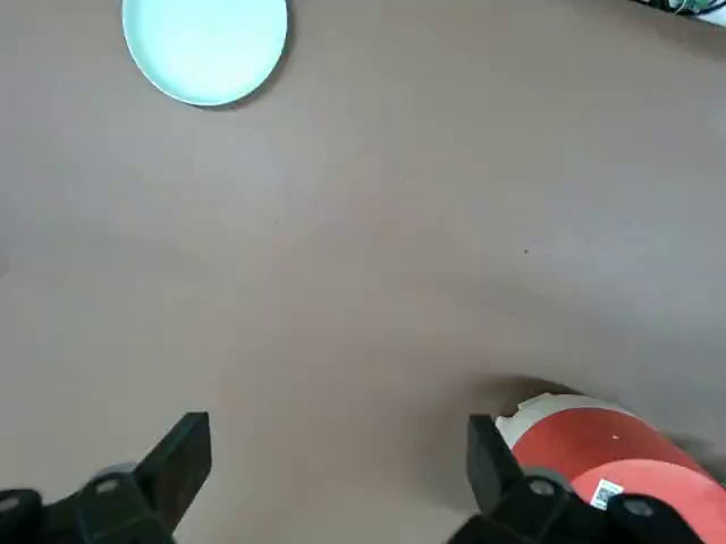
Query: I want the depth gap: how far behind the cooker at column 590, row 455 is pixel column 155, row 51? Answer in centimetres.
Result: 12 cm
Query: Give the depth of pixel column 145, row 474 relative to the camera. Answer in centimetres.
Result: 11 cm
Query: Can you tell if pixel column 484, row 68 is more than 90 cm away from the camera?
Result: no
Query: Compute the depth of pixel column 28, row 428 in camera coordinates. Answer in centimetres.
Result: 58 cm
